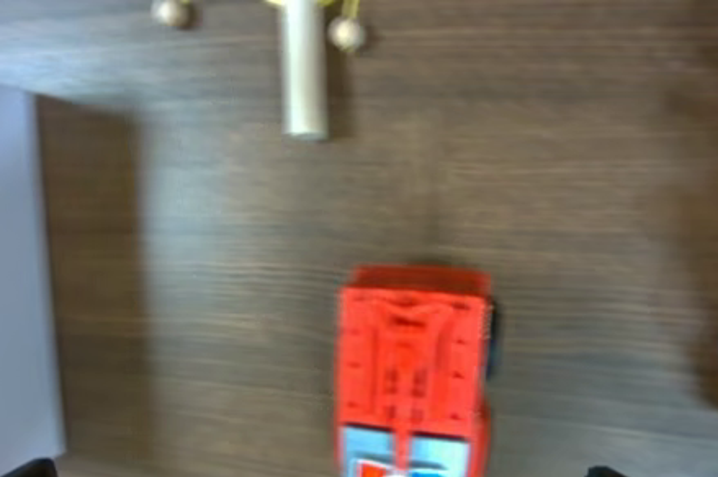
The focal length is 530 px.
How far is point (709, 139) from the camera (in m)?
0.20
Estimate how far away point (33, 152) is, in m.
0.26
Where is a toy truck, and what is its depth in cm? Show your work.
Pixel: (419, 320)
Edge pixels: (337, 384), (481, 391)
Span in pixels = √((481 − 337)² + (391 − 384)²) = 144 px
Actual span ≈ 4.6 cm
Depth = focal length × actual span ÷ span in pixels = 530 × 4.6 ÷ 144 = 16.9 cm
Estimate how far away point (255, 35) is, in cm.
22.9
